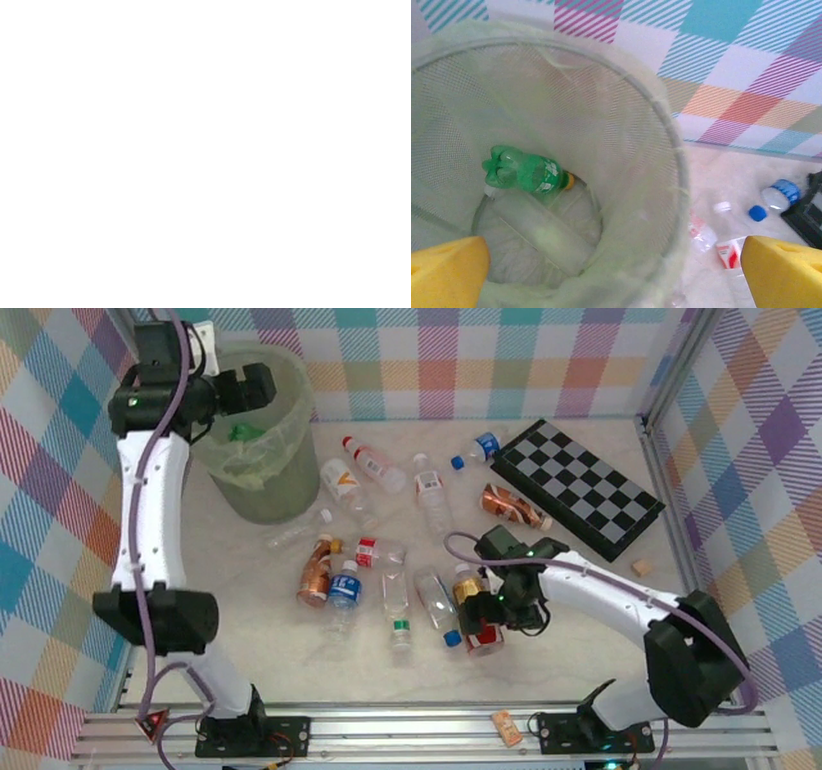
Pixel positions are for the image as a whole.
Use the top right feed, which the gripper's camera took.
- the green bottle at (529, 175) horizontal offset from tool tip: 12.5 centimeters to the left
- the green bottle at (529, 175) approach-axis distance ahead of gripper: 26.1 centimeters
